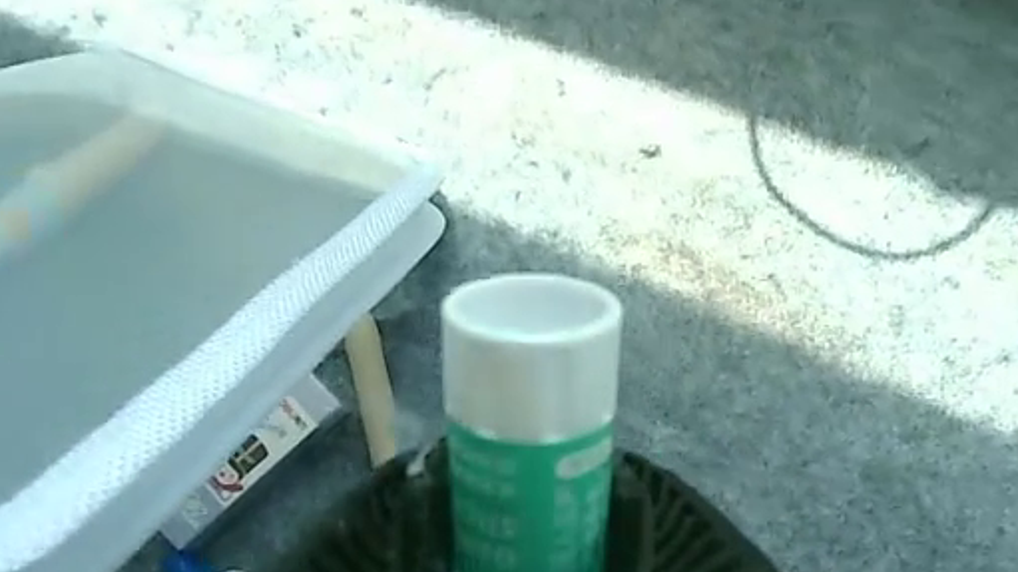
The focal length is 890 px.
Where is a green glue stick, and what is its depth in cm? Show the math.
Location: (528, 395)
Opposite edges: (453, 524), (604, 524)
Size in pixels = 604 - 453 = 151 px
Real size ≈ 1.9 cm
Distance = focal length · real size / size in pixels = 890 · 1.9 / 151 = 11.2 cm
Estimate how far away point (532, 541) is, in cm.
11.0
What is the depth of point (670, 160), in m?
0.298
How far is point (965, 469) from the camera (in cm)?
27.7
